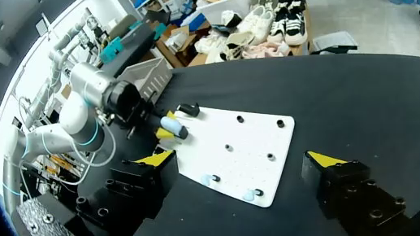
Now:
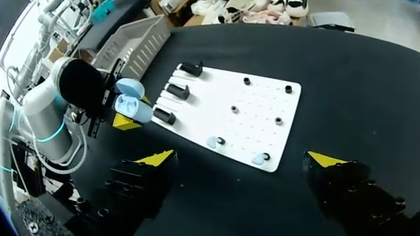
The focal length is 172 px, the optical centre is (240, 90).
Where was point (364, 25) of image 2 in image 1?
[367, 40]
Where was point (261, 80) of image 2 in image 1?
[254, 117]
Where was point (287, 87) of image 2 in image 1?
[279, 122]
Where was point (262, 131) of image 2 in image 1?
[255, 168]
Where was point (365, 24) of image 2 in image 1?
[368, 39]
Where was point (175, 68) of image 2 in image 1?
[175, 109]
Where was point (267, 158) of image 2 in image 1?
[260, 194]
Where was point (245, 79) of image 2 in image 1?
[238, 117]
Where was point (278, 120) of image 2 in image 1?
[270, 155]
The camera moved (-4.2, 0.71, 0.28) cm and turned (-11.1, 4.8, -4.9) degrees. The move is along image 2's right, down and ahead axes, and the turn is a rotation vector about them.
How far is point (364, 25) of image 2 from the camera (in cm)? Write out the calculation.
Same point in image 1: (367, 40)
Lens distortion: too large to triangulate
Depth by eye: about 128.2 cm
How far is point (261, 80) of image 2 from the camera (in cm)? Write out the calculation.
Same point in image 1: (254, 117)
Lens distortion: small
Corrected for the turn = (254, 117) rotated by (11.1, -4.8, 4.9) degrees = (239, 84)
Parallax in x = 239 - 261 = -22 px
Pixels from centre = 239 - 240 = -1 px
Depth = (focal length * move right - pixels from centre * move ahead) / parallax = (172 * (-4.2) - (-1) * 0.28) / (-22) = (-722.4 - (-0.28)) / (-22) = -722.12 / (-22) = 32.8 cm
